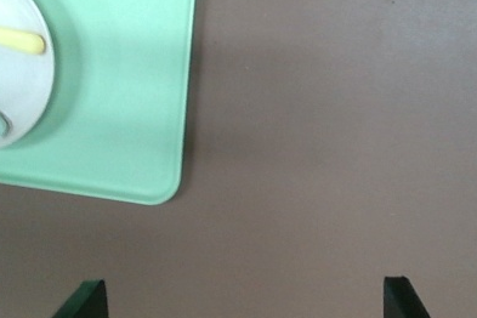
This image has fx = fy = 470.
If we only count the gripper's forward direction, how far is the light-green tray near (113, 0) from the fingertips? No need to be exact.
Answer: The light-green tray near (113, 0): 33 cm.
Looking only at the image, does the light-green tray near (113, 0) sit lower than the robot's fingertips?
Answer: No.
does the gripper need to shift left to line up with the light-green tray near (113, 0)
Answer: yes
